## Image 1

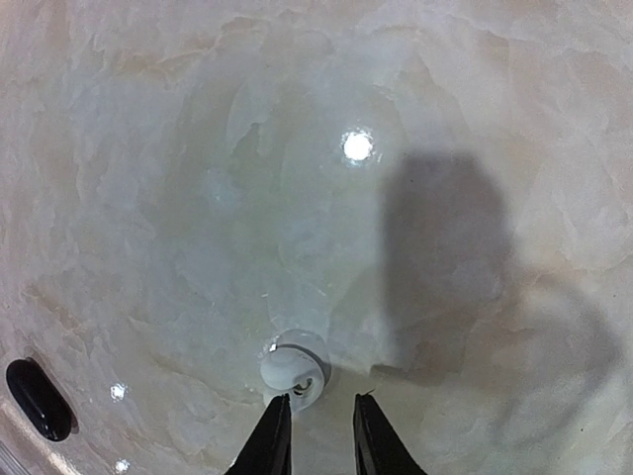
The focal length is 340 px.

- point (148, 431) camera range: 149 millimetres.
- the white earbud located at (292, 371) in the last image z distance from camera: 116 millimetres.
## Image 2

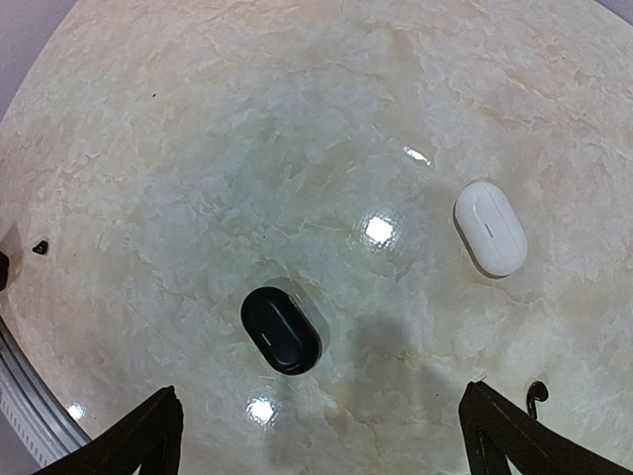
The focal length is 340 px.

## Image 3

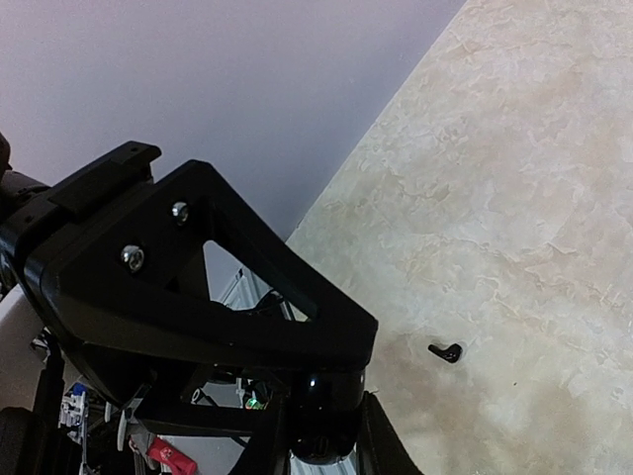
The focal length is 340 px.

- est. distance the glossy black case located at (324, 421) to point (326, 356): 21 millimetres.
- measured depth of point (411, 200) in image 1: 102 millimetres.
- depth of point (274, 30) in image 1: 103 millimetres.
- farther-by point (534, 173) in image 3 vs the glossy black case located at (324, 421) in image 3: 168 millimetres.
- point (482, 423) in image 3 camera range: 213 millimetres.
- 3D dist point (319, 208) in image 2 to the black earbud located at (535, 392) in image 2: 218 millimetres.
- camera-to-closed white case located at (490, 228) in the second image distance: 207 millimetres.
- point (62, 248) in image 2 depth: 295 millimetres.
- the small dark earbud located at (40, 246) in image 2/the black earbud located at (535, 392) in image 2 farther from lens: The small dark earbud.
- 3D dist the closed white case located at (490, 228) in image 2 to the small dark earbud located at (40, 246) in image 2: 440 millimetres.
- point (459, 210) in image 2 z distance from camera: 221 millimetres.
